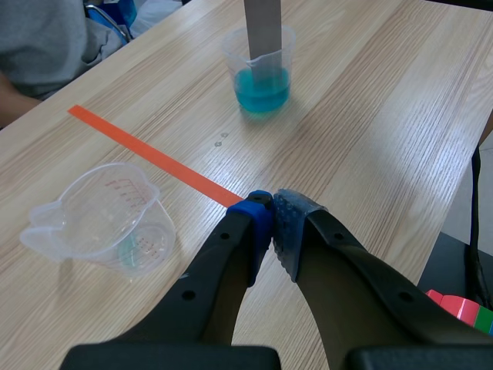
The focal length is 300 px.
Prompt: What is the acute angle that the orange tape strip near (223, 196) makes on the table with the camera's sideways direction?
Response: Approximately 36°.

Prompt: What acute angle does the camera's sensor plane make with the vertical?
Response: Approximately 54°.

